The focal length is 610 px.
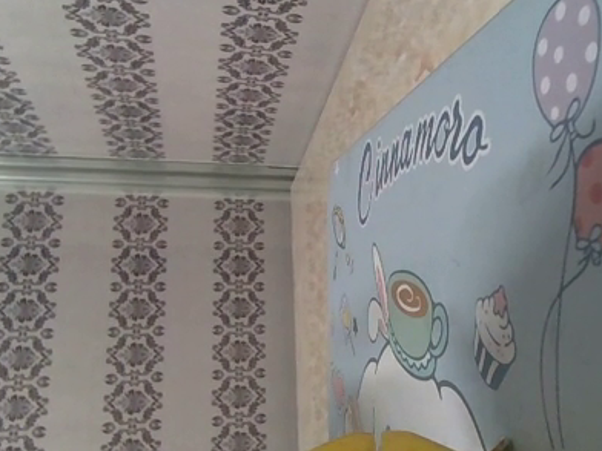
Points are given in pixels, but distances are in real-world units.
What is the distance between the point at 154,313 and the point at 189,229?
0.126 metres

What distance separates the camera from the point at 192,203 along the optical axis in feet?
2.899

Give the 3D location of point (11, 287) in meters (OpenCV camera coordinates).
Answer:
(-0.365, 0.080, 0.815)

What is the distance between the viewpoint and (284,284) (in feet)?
2.835

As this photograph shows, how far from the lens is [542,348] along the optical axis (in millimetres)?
79

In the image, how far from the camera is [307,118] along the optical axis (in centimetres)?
74.1

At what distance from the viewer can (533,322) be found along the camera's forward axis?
82 millimetres

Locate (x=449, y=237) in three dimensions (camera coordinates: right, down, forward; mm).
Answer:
(28, 2, 112)

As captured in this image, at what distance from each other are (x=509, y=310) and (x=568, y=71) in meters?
0.036

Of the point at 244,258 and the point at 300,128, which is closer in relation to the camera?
the point at 300,128

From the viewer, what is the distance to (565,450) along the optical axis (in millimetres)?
73

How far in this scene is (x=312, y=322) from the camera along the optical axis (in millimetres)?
672

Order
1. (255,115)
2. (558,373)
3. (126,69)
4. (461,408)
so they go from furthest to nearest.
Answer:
(255,115) > (126,69) > (461,408) > (558,373)

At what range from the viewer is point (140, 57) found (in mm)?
621

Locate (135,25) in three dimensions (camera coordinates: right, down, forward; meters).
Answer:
(-0.147, -0.180, 0.568)

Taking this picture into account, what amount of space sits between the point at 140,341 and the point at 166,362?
0.044 metres

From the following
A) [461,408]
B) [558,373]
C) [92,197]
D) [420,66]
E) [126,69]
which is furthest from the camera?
[92,197]

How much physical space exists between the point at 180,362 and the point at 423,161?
2.442ft

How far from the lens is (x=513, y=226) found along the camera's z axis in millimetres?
88

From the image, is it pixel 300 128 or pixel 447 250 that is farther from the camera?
pixel 300 128

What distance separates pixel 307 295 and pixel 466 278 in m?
0.598

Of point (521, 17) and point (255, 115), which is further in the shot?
point (255, 115)

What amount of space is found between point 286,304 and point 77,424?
300 millimetres
